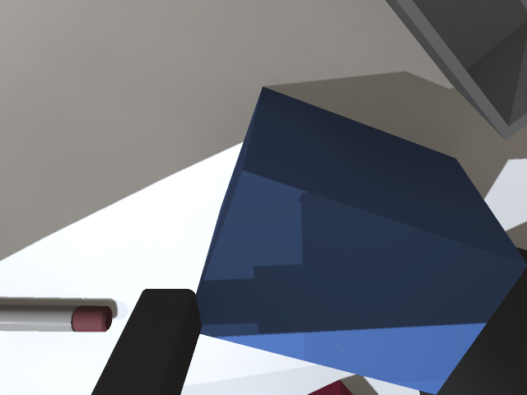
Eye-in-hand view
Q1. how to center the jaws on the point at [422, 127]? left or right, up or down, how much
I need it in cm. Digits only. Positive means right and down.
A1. (+2, -2)

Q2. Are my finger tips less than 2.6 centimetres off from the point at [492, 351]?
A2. No.

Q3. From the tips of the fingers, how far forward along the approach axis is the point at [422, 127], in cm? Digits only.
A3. 7

